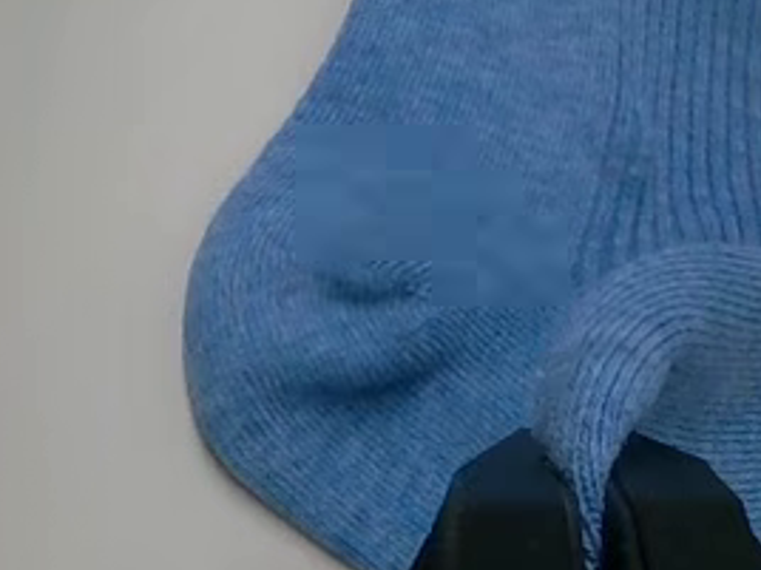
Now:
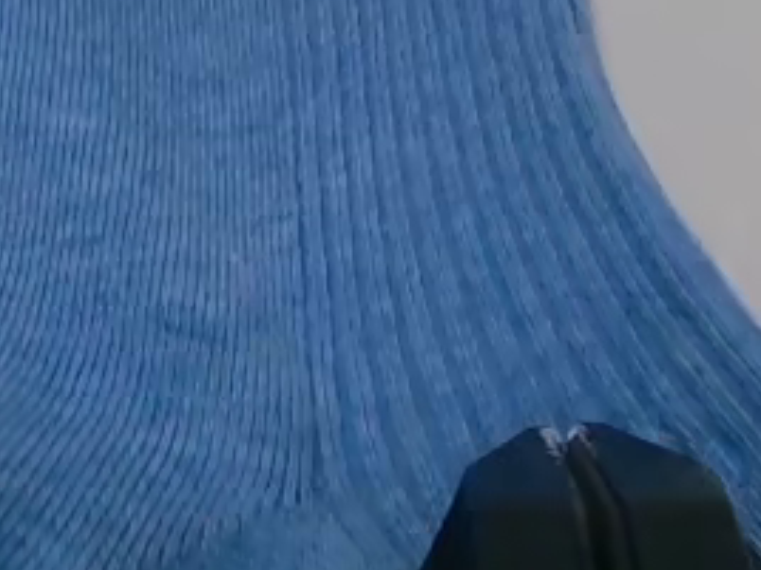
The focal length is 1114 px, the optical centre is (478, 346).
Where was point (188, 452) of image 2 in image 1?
[479, 244]
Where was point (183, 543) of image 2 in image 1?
[471, 299]
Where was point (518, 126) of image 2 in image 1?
[739, 121]
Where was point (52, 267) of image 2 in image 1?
[401, 82]
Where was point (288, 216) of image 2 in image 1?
[567, 116]
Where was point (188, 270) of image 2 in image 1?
[492, 124]
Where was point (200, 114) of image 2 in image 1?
[518, 17]
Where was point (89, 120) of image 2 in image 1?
out of view
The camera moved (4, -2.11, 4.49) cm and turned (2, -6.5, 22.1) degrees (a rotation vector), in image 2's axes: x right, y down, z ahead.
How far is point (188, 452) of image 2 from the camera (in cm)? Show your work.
Match in image 1: (479, 244)
Lens distortion: small
Corrected for the turn = (479, 244) rotated by (-2, 6.5, -22.1) degrees = (571, 265)
Parallax in x = 571 − 188 = 383 px
Pixels from centre = 571 − 478 = 93 px
Depth = (focal length × move right − pixels from centre × move ahead) ÷ parallax = (1114 × 4 − 93 × 4.49) ÷ 383 = (4456 − 417.57) ÷ 383 = 4038.43 ÷ 383 = 10.5 cm
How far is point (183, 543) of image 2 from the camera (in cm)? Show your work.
Match in image 1: (471, 299)
Lens distortion: small
Corrected for the turn = (471, 299) rotated by (-2, 6.5, -22.1) degrees = (585, 319)
Parallax in x = 585 − 183 = 402 px
Pixels from centre = 585 − 478 = 107 px
Depth = (focal length × move right − pixels from centre × move ahead) ÷ parallax = (1114 × 4 − 107 × 4.49) ÷ 402 = (4456 − 480.43) ÷ 402 = 3975.57 ÷ 402 = 9.9 cm
